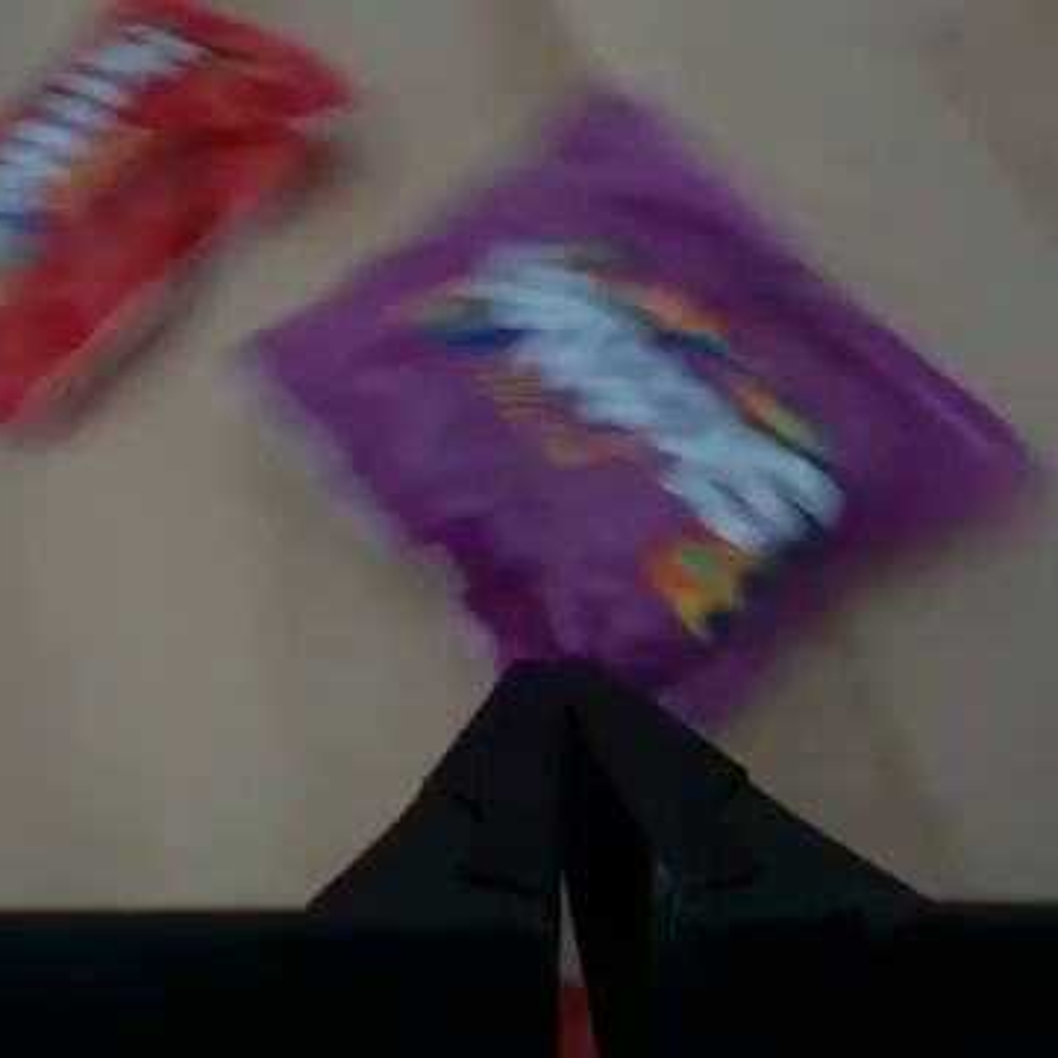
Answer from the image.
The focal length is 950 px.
### If each object's y is its pixel distance from the top edge of the image, which is nearer zero, the red packet located at <39, 236> or the topmost purple packet located at <627, 415>?
the red packet

### If the box drawn around the red packet located at <39, 236> is expanded until it covers the topmost purple packet located at <627, 415> too, which vertical edge of the box stays where it was, the left or right one?
left

### If a scanner swept across the photo starting from its left edge, which would it reach first, the topmost purple packet located at <627, 415> or the red packet located at <39, 236>?
the red packet

### If paint floods the photo upward from the bottom, does the topmost purple packet located at <627, 415> stay clear of it longer than the red packet located at <39, 236>?
no

